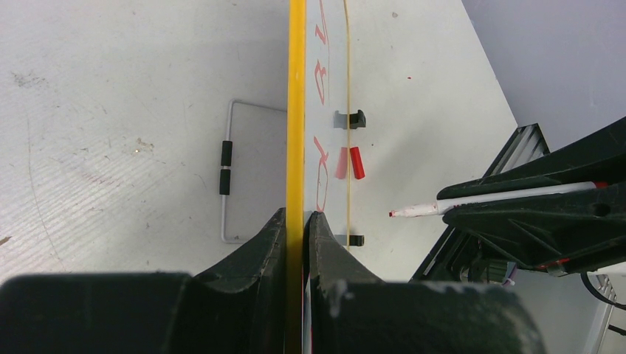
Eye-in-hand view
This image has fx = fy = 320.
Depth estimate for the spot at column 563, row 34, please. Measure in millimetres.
Close to 542 millimetres.

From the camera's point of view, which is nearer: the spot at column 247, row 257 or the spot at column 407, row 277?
The spot at column 247, row 257 is in front.

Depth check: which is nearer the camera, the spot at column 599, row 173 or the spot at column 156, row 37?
Looks like the spot at column 599, row 173.

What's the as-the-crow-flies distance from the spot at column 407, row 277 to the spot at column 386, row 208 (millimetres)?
It comes to 109 millimetres.

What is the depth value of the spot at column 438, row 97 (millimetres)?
Looks like 523 millimetres.

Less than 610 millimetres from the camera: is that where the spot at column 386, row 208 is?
Yep.

